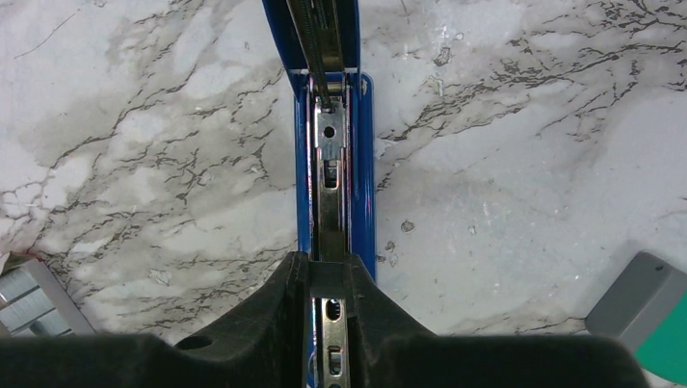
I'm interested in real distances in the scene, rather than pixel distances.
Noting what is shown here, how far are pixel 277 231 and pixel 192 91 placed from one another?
0.07 meters

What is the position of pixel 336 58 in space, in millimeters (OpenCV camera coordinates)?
(-2, -42, 130)

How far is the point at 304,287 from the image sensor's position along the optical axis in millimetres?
116

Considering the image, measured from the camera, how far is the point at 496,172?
0.18 metres

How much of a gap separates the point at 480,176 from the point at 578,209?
0.04 m

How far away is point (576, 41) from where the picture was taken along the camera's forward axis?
0.17m

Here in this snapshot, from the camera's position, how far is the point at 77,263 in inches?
7.96

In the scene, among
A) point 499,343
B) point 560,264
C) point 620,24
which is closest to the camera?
point 499,343

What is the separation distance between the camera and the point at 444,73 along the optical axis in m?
0.17

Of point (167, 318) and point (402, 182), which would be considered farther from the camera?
point (167, 318)

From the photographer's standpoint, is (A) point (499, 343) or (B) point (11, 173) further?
(B) point (11, 173)

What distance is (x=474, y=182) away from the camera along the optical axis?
0.591 ft

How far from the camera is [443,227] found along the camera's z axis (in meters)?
0.19

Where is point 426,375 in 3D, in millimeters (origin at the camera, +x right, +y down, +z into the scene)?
(6, 14, 32)

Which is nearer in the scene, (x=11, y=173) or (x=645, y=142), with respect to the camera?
(x=645, y=142)

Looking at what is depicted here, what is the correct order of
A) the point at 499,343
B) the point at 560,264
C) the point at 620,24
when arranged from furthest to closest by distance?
1. the point at 560,264
2. the point at 620,24
3. the point at 499,343

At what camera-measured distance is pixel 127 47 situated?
0.584 ft

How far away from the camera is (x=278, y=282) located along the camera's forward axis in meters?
0.11

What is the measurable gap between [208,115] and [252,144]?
23mm

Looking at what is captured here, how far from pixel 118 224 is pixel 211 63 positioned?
89 millimetres

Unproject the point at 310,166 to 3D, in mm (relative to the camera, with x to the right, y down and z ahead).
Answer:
(-12, -10, 154)

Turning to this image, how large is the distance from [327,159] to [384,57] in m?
0.05

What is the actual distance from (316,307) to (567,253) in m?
0.11
